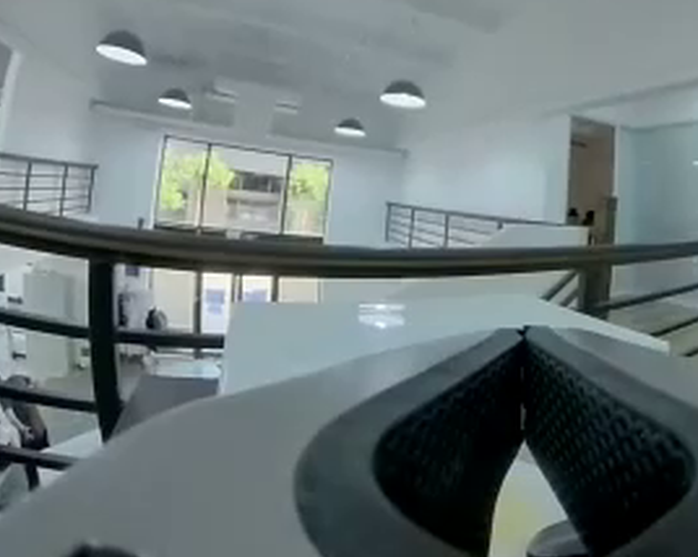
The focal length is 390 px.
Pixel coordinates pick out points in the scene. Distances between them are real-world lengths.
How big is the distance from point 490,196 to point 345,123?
291.3cm

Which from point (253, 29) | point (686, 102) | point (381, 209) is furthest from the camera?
point (381, 209)

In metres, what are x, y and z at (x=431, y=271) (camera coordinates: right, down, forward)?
(0.246, -0.014, 1.253)

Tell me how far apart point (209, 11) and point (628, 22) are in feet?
16.688

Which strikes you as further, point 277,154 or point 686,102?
point 277,154

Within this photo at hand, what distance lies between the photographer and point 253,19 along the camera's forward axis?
15.683ft

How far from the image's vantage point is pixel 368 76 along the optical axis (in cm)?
623.7

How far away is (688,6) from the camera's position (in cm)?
164.8

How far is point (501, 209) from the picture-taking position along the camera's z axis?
482.9 centimetres

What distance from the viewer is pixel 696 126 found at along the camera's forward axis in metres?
3.183

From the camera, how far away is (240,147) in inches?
275.12

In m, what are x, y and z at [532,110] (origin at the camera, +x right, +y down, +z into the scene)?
(1.829, -1.692, 3.533)

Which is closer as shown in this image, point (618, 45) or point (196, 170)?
point (618, 45)

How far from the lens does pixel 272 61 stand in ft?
20.886

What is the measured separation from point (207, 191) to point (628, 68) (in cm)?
673.1

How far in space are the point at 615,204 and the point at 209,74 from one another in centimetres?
643.5

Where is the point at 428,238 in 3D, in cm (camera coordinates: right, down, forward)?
(117.4, -58.4, 610.5)

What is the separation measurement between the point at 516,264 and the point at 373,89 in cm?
628.2

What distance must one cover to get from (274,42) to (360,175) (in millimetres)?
2574

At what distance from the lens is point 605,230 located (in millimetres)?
3210

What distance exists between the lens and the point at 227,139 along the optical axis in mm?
6938

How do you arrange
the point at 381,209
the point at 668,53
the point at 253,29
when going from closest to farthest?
1. the point at 668,53
2. the point at 253,29
3. the point at 381,209

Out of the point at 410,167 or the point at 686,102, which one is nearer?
the point at 686,102
